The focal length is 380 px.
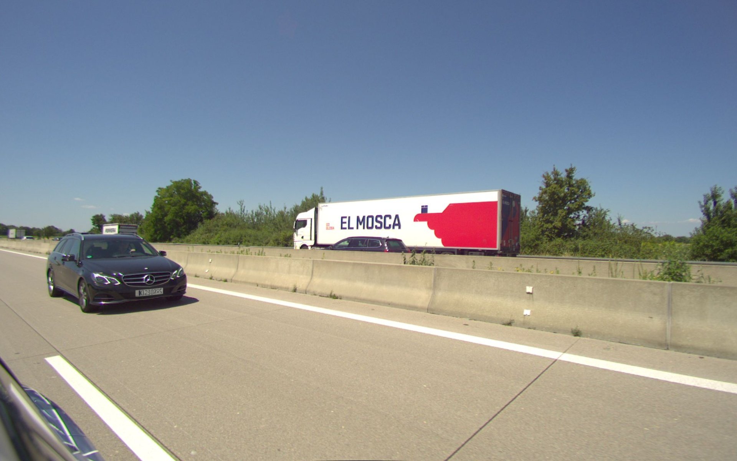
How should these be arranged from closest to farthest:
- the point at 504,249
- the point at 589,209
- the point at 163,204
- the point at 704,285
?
the point at 704,285, the point at 504,249, the point at 589,209, the point at 163,204

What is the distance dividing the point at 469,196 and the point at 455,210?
3.42ft

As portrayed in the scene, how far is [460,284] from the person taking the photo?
22.5ft

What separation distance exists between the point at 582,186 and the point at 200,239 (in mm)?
56899

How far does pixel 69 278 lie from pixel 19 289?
9.71 feet

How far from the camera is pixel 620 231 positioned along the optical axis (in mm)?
28621

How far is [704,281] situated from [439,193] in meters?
16.5

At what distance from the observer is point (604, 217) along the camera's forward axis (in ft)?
99.1

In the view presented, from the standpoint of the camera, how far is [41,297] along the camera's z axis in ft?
30.2

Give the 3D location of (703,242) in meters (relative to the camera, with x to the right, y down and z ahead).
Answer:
(19.69, 0.73, 22.12)

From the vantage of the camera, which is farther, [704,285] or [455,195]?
[455,195]

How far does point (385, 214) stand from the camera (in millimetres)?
23523

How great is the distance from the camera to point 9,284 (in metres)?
11.9

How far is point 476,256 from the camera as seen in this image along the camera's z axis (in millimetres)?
9103

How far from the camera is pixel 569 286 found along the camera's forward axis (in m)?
5.75

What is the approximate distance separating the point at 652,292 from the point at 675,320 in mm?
393

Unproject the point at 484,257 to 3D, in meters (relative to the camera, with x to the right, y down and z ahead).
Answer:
(2.85, 0.64, 8.93)

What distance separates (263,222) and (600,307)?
221 feet

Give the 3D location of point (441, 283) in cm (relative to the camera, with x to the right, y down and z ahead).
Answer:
(145, 98, 711)

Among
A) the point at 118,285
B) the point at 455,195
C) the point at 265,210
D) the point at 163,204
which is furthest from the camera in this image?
the point at 163,204

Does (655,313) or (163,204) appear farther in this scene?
(163,204)

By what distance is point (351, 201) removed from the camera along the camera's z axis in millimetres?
25530

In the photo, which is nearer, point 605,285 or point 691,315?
point 691,315
